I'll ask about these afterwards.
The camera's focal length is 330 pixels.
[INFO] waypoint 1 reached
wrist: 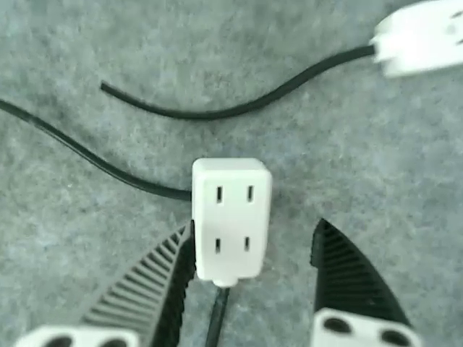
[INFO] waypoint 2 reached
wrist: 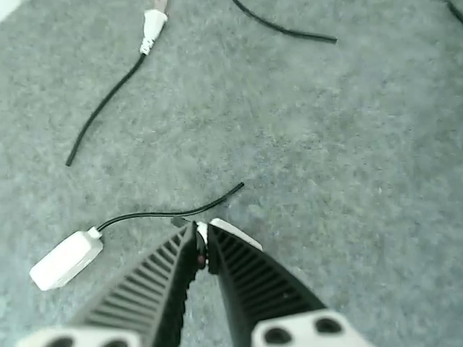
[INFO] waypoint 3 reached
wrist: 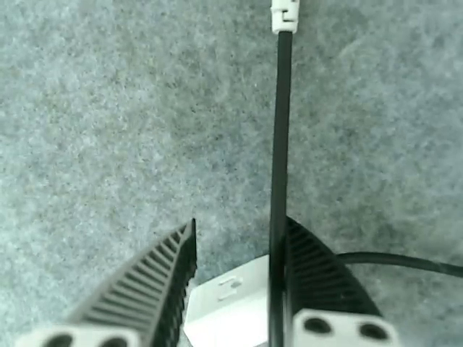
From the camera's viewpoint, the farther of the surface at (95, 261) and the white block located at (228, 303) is the surface at (95, 261).
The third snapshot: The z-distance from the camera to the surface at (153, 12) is 135 millimetres.
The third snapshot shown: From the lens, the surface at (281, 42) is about 121 millimetres away.
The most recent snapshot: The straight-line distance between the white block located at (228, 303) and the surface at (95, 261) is 72 millimetres.
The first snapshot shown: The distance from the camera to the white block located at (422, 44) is 147 millimetres.
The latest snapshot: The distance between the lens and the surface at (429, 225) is 140 millimetres.
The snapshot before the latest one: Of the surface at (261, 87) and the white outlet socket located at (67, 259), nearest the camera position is the white outlet socket located at (67, 259).
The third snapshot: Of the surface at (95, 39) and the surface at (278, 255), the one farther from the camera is the surface at (95, 39).
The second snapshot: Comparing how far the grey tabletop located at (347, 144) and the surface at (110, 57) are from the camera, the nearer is the grey tabletop located at (347, 144).
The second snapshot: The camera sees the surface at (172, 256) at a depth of 103 millimetres.
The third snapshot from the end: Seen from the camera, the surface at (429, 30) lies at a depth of 146 millimetres.
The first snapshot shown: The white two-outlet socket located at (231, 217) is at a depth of 127 millimetres.
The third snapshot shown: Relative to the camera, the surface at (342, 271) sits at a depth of 96 millimetres.
